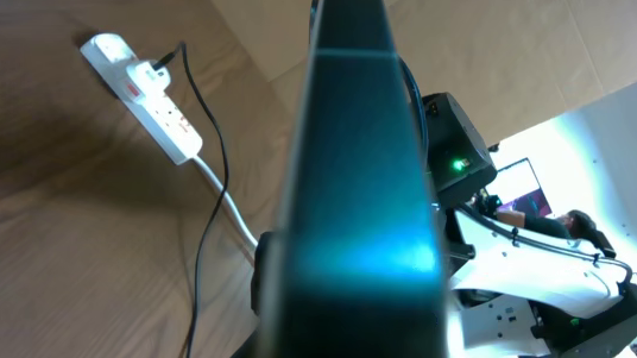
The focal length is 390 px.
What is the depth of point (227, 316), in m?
0.520
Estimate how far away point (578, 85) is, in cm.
82.0
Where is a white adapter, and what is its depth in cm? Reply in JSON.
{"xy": [139, 83], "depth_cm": 50.6}
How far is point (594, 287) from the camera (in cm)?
34.1
